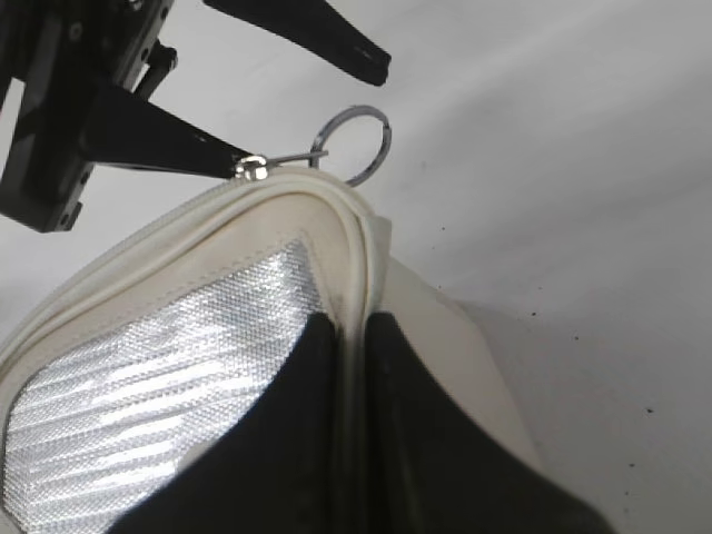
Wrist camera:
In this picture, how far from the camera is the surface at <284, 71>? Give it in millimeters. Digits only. 346
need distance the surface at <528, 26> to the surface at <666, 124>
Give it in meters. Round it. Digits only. 0.09
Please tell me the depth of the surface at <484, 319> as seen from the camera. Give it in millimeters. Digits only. 229
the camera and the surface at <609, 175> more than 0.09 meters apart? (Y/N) Y
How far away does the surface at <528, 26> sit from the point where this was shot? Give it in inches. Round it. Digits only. 11
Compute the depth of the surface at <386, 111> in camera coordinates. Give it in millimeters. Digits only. 295
